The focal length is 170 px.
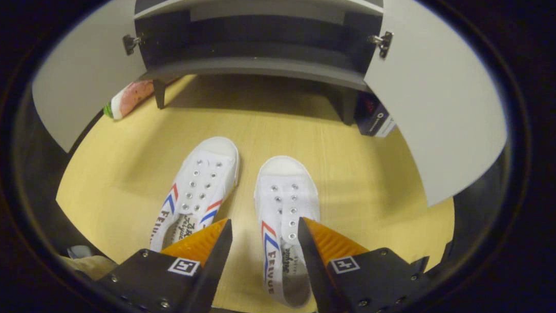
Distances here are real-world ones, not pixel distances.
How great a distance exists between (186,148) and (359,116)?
361mm

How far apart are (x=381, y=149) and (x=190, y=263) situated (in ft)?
1.202

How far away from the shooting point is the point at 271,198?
188 mm

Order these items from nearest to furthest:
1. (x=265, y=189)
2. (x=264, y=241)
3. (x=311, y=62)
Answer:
(x=264, y=241) → (x=265, y=189) → (x=311, y=62)

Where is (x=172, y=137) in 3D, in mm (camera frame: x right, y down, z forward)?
(-206, -42, 273)

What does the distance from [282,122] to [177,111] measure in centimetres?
24.7

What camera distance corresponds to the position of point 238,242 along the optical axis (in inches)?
7.15

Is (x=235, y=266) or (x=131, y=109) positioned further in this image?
(x=131, y=109)

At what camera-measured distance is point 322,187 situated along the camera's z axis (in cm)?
24.0

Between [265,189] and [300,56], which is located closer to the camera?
[265,189]

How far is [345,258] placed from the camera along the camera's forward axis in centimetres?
7.1

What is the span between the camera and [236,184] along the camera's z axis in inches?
9.12

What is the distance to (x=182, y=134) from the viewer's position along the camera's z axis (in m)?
0.279

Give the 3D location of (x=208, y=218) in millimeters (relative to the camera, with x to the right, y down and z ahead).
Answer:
(-75, 79, 157)

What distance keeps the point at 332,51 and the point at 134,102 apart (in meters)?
0.605

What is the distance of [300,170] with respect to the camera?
8.58 inches

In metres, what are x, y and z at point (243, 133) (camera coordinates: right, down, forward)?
(-0.063, -0.048, 0.293)

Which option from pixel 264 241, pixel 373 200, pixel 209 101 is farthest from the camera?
pixel 209 101

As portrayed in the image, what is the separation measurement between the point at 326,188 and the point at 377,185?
0.331ft

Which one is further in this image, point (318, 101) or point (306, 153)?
point (318, 101)

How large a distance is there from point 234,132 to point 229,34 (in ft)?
1.432

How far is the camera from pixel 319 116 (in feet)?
1.125

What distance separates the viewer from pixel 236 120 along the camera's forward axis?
0.313 m
